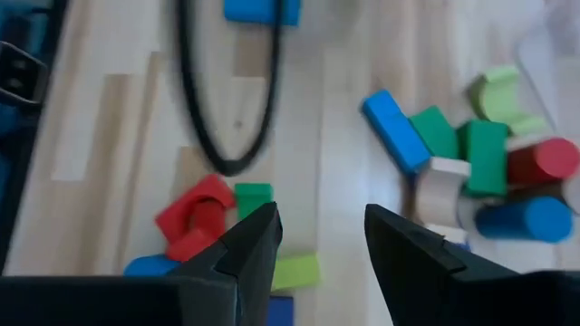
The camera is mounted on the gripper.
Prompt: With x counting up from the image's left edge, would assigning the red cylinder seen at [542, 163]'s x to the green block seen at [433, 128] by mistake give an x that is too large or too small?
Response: too large

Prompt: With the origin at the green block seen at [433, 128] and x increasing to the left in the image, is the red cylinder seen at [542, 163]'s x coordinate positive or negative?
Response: negative

